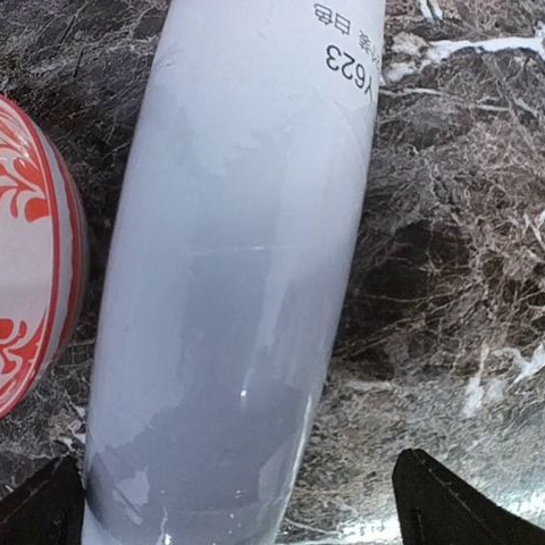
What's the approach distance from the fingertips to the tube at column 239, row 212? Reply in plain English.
The forward distance from the fingertips along the approach axis to the tube at column 239, row 212 is 0.9 cm.

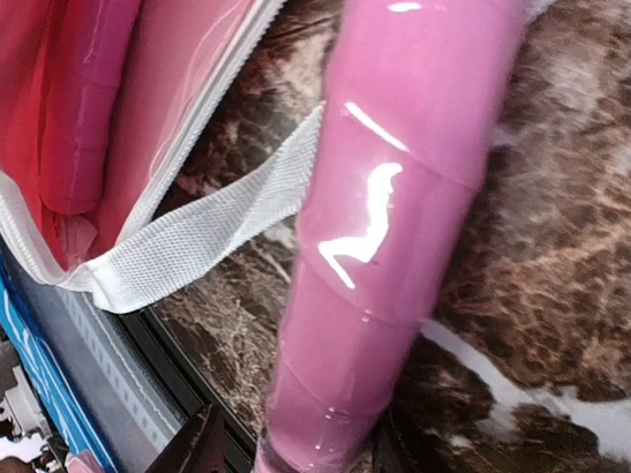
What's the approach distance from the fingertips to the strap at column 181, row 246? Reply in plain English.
The forward distance from the fingertips along the approach axis to the strap at column 181, row 246 is 2.5 cm.

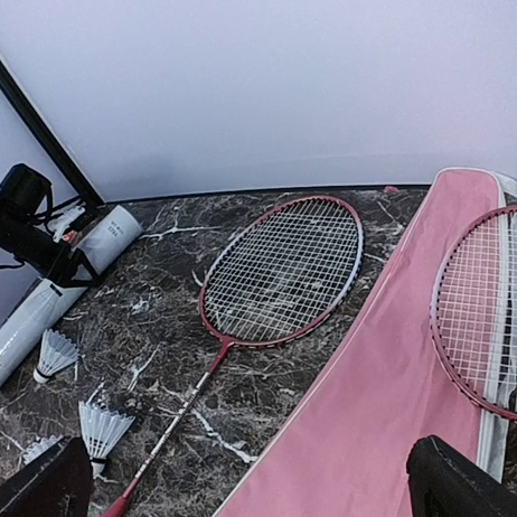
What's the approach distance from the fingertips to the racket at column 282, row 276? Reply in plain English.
The forward distance from the fingertips along the approach axis to the racket at column 282, row 276 is 34.7 cm.

